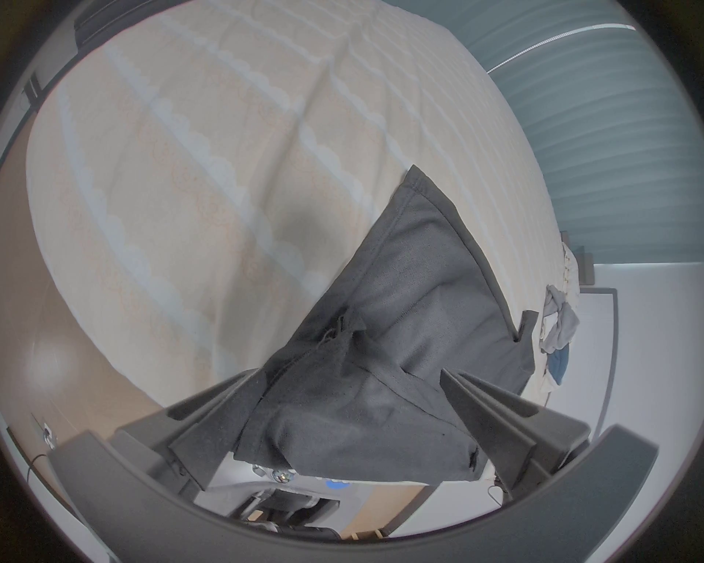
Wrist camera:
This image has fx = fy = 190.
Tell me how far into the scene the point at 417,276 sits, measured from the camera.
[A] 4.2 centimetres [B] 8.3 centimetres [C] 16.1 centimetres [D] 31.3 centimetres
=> C
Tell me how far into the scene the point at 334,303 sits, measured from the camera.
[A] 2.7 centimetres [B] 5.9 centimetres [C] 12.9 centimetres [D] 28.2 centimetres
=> C
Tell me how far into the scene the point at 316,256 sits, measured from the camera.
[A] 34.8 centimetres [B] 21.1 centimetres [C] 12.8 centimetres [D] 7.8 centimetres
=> C
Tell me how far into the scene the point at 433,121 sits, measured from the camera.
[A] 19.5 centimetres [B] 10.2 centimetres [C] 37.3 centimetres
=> A
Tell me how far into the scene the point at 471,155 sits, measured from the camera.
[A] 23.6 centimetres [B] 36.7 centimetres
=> A
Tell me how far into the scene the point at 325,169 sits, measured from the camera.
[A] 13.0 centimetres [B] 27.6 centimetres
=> A
